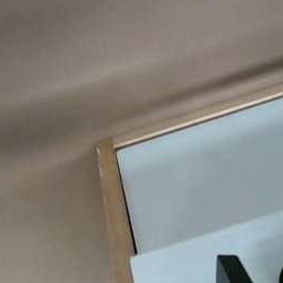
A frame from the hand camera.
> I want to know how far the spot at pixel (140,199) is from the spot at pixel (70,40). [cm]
Somewhere around 10.2 cm.
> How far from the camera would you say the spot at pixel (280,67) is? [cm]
I'd estimate 28.6 cm.
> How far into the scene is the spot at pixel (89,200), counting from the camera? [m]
0.325 m or so.
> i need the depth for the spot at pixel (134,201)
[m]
Looks like 0.248 m.
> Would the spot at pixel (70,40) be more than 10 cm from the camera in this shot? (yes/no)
Yes
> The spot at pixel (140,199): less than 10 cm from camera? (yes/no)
No
